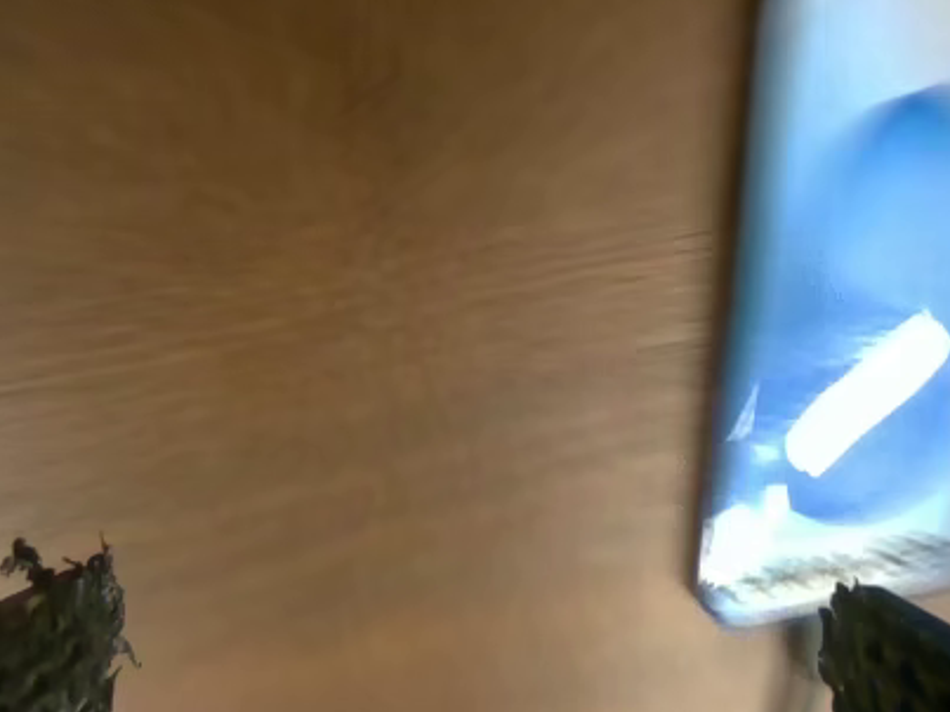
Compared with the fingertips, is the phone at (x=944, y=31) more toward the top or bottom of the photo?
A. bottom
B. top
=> B
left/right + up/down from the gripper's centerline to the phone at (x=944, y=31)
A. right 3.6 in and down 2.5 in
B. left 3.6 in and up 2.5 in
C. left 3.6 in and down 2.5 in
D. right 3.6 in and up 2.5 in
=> D
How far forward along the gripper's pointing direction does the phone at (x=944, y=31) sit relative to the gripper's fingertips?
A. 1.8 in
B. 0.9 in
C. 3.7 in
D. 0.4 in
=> C
